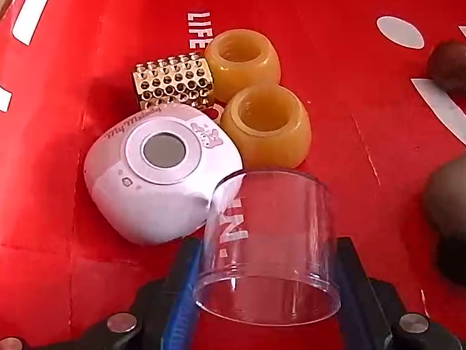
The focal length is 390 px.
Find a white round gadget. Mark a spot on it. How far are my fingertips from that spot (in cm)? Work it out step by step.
Where the fingertips would meet: pixel (264, 252), depth ≈ 13.1 cm
White round gadget: pixel (155, 170), depth ≈ 11.6 cm
Ahead = object depth - fingertip depth = 11.6 - 13.1 = -1.5 cm
Right of the fingertips ≈ -3.4 cm
Down from the fingertips ≈ -2.9 cm
Straight-line distance = sqrt(ahead^2 + right^2 + down^2) = sqrt((-1.5)^2 + (-3.4)^2 + (-2.9)^2) = 4.7 cm
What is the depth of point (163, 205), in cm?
11.3
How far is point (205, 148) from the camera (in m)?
0.13
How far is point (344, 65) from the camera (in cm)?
19.0
